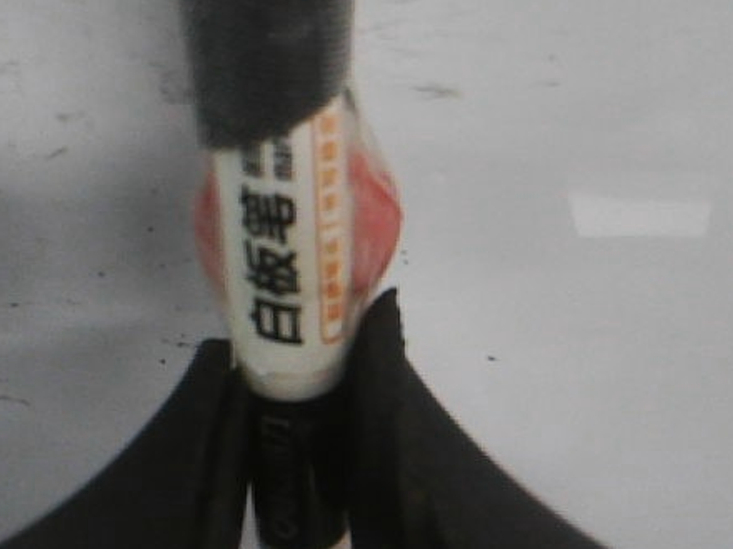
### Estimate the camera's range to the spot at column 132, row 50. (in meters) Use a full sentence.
The depth of the spot at column 132, row 50 is 0.129 m.

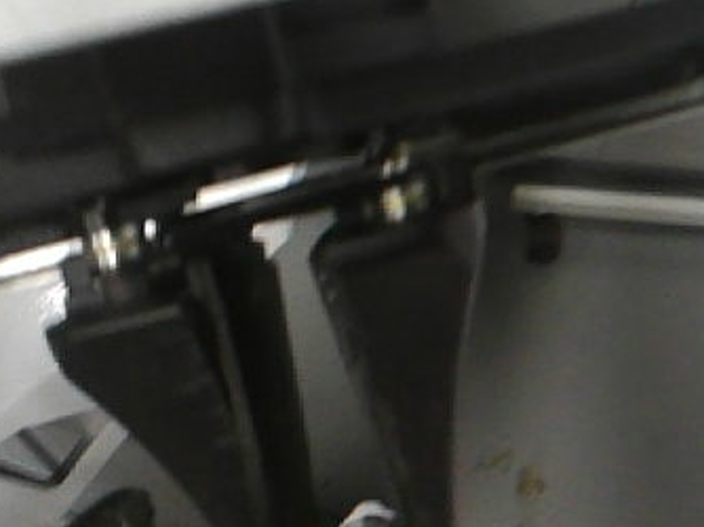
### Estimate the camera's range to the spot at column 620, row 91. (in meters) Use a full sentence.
The depth of the spot at column 620, row 91 is 0.157 m.

